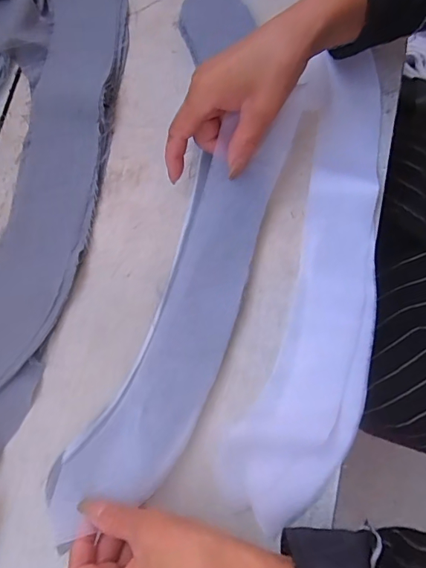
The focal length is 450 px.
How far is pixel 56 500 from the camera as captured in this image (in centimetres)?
34.3

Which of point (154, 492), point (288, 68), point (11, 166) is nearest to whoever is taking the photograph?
point (288, 68)

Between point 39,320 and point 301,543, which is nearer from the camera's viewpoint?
point 301,543

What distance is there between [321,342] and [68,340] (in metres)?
0.202

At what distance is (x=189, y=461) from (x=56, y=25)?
38.9 cm

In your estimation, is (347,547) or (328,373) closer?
(347,547)

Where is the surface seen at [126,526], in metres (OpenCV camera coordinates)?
(-0.056, 0.156, 0.312)

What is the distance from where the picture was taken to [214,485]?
1.148 ft

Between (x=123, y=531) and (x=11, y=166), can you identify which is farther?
(x=11, y=166)

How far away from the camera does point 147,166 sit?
0.384m

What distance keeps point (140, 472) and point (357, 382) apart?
179 mm

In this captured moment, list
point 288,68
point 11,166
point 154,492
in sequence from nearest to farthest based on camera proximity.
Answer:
point 288,68 → point 154,492 → point 11,166

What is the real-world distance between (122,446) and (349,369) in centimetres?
18.4

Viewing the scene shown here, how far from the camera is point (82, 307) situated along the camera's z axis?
1.222ft

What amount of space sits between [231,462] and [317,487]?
2.71 inches

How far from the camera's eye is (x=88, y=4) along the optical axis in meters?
0.403

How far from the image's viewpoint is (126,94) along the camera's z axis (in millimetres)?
392

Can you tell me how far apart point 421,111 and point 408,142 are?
14.64 inches

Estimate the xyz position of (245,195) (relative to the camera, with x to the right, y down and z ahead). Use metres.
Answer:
(0.027, -0.071, 0.354)

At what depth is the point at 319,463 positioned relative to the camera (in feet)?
1.175

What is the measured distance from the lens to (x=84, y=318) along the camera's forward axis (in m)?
0.371

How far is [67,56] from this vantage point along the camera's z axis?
388mm

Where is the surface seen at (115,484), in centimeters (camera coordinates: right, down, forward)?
(-7.0, 14.3, 34.4)
